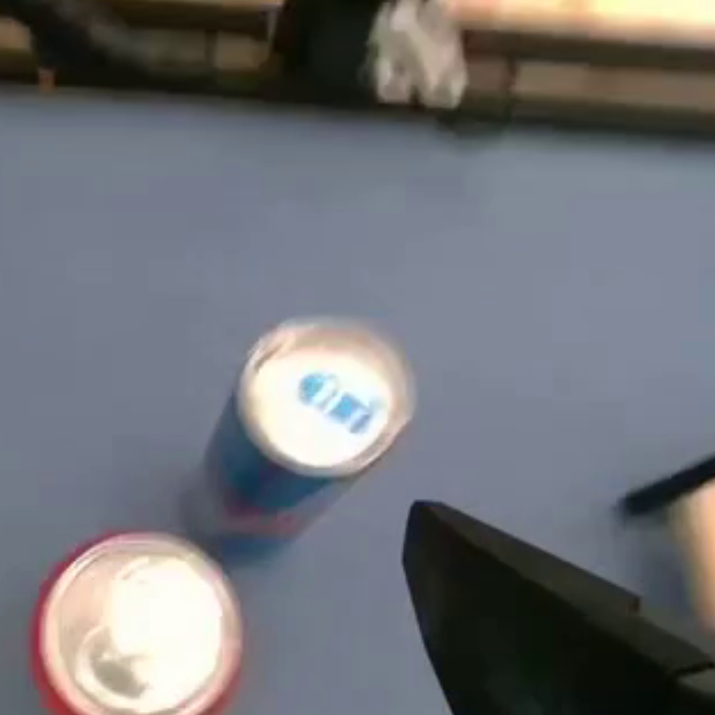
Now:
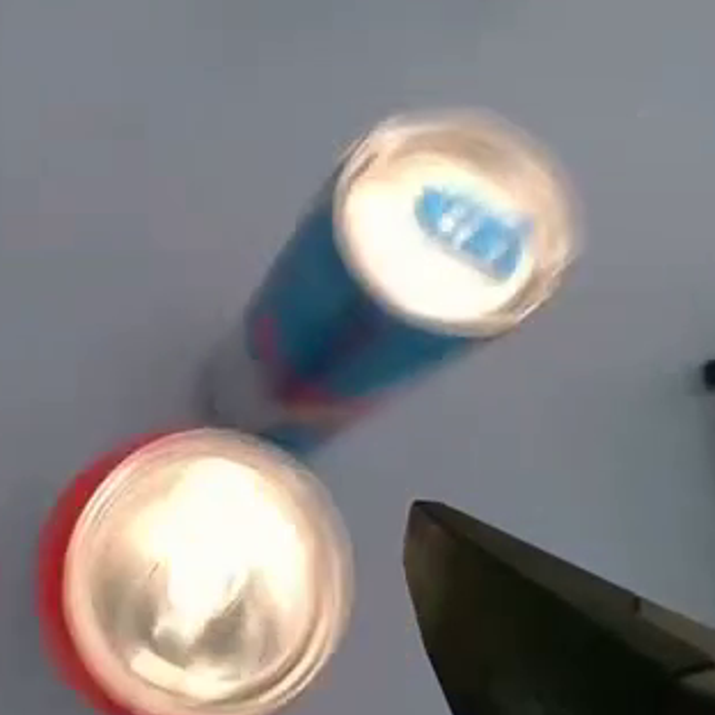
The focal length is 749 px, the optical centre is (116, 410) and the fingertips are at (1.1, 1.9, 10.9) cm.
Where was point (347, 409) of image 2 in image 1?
[271, 525]
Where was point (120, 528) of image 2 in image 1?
[83, 599]
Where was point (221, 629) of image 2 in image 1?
[150, 669]
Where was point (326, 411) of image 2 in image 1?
[256, 525]
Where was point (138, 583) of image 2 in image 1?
[92, 636]
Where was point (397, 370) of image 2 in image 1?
[294, 500]
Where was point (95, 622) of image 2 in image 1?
[64, 660]
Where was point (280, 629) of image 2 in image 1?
[191, 671]
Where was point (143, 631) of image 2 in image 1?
[96, 669]
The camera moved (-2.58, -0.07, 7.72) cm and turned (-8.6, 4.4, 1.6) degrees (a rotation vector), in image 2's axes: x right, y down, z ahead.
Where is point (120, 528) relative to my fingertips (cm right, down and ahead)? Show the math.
Match in image 1: (83, 599)
Lens distortion: small
Without the rotation = (83, 599) rotated by (8.6, -4.4, -1.6) degrees = (30, 485)
Disparity in x = 30 - 120 = -90 px
Pixels from centre = 30 - 116 = -86 px
Depth = (focal length × move right - pixels from centre × move ahead) / disparity = (749 × (-2.58) - (-86) × 7.72) / (-90) = (-1932.42 - (-663.92)) / (-90) = -1268.5 / (-90) = 14.1 cm
Right of the camera = (x - centre x) × depth / focal length = (120 - 116) × 14.1 / 749 = 0.1 cm
Down from the camera = (y - centre y) × depth / focal length = (528 - 410) × 14.1 / 749 = 2.2 cm
Offset = (right, down, depth) - fingertips = (0.1, 2.2, 14.1) - (1.1, 1.9, 10.9) = (-1.0, 0.3, 3.2) cm
Would the fingertips close on that exact spot? no
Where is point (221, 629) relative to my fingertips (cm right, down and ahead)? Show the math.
Match in image 1: (150, 669)
Lens distortion: small
Without the rotation = (150, 669) rotated by (8.6, -4.4, -1.6) degrees = (98, 548)
Disparity in x = 98 - 221 = -123 px
Pixels from centre = 98 - 116 = -18 px
Depth = (focal length × move right - pixels from centre × move ahead) / disparity = (749 × (-2.58) - (-18) × 7.72) / (-123) = (-1932.42 - (-138.96)) / (-123) = -1793.46 / (-123) = 14.6 cm
Right of the camera = (x - centre x) × depth / focal length = (221 - 116) × 14.6 / 749 = 2.0 cm
Down from the camera = (y - centre y) × depth / focal length = (629 - 410) × 14.6 / 749 = 4.3 cm
Offset = (right, down, depth) - fingertips = (2.0, 4.3, 14.6) - (1.1, 1.9, 10.9) = (0.9, 2.4, 3.7) cm
Would the fingertips close on that exact spot? no
